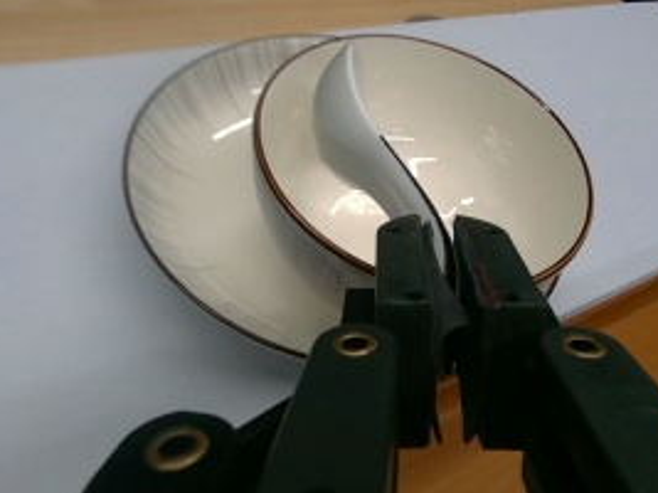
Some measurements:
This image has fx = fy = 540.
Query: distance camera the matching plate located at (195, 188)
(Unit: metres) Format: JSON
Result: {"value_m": 0.226}
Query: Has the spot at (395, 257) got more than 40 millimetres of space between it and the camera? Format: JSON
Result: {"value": true}
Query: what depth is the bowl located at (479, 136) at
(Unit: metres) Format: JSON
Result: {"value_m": 0.210}
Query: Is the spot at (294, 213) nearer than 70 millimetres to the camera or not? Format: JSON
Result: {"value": false}
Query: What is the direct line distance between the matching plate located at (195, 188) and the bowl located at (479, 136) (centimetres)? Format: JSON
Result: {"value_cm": 11.8}
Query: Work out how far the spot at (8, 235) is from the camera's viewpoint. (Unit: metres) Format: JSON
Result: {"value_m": 0.210}
